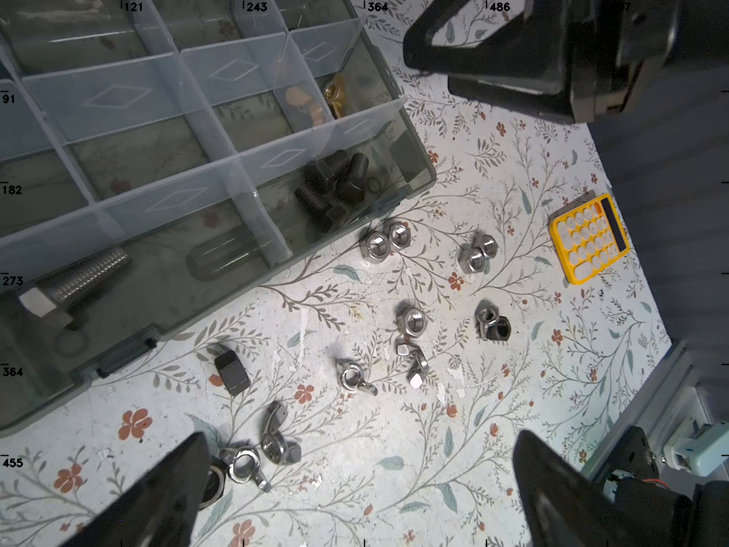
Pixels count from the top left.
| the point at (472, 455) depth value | 29.2cm |
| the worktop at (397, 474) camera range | 25.5cm |
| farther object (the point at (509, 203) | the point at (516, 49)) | the point at (509, 203) |
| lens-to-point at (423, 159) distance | 26.3cm |
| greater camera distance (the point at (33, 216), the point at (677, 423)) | the point at (677, 423) |
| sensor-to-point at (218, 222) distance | 22.3cm |
